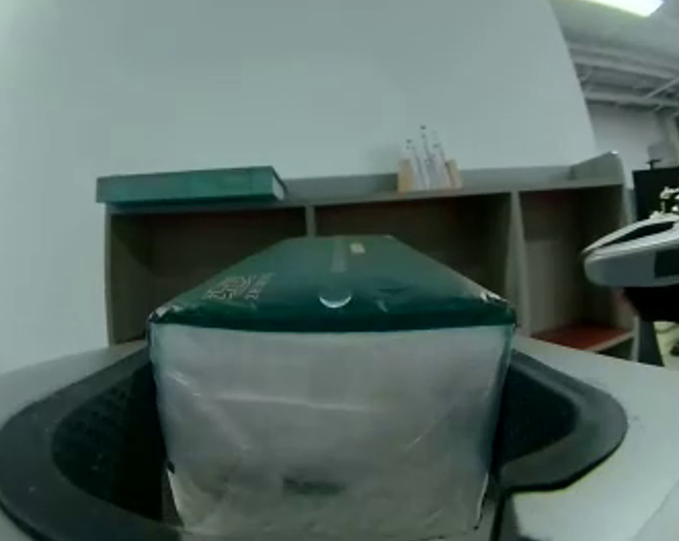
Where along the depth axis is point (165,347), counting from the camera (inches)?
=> Around 3.4 in.
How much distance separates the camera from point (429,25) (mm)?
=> Around 523 mm.
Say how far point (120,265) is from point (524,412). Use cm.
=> Around 52.2 cm.
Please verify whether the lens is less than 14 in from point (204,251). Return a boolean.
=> False
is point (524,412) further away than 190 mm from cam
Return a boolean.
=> False
